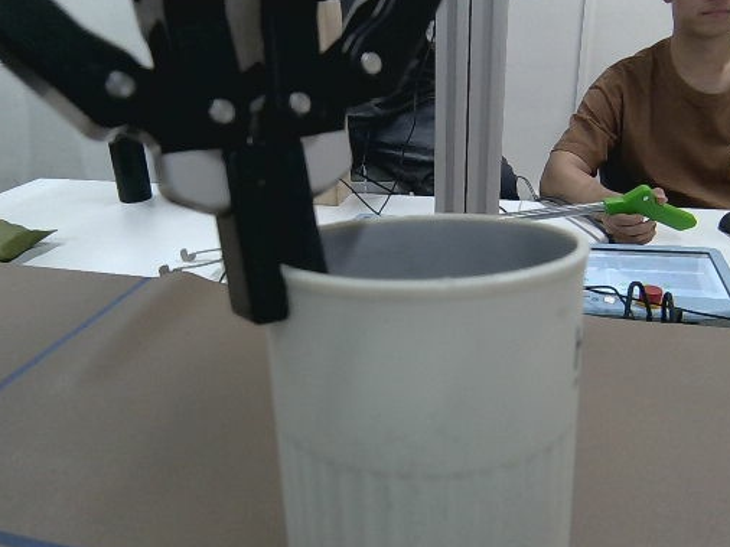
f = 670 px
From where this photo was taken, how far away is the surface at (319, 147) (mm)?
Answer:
190 mm
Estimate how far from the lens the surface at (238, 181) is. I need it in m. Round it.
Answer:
0.18 m
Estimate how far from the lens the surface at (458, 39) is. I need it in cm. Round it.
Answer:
59 cm
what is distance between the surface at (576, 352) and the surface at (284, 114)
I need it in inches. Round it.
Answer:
4 in
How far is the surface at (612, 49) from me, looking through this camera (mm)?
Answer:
2314 mm
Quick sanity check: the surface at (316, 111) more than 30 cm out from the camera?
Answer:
No
